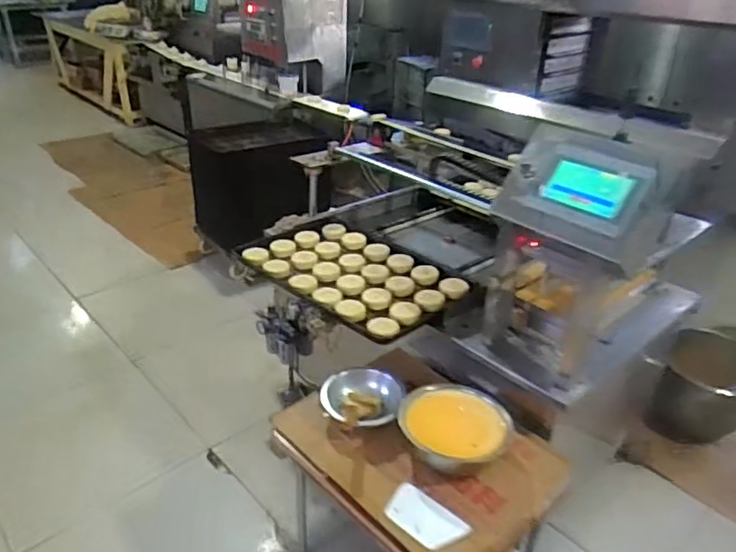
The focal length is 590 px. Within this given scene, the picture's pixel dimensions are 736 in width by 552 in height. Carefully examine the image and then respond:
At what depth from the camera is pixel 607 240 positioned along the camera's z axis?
1123 millimetres

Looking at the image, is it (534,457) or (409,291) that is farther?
(409,291)

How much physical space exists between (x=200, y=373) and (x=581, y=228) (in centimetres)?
158.2

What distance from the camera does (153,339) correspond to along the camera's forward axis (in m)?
2.404

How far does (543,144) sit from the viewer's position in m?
1.261

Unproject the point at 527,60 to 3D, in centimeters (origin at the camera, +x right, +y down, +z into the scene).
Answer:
(66.7, -90.5, 247.5)

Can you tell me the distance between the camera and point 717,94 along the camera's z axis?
2.035 meters

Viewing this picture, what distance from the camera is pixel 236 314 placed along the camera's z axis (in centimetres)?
250.8

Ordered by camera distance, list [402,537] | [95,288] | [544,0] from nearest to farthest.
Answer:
[402,537] < [544,0] < [95,288]

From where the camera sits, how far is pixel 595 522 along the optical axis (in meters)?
1.913

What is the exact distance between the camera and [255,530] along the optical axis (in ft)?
5.555

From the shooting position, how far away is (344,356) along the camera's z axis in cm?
182.2

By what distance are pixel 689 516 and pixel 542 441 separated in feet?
2.908

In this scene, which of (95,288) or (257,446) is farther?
(95,288)

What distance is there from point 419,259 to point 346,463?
650 millimetres

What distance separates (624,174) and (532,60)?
150.5cm

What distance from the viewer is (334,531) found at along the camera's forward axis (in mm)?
1632

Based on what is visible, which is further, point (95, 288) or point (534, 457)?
point (95, 288)

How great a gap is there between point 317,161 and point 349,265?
406 mm

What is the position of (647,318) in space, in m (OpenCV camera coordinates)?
(0.780, 0.119, 1.659)

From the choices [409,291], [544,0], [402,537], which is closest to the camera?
[402,537]

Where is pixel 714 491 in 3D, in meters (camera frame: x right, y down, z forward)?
(1.142, 0.712, 1.956)

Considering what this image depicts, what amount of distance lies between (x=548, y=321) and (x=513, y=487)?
44.9 cm
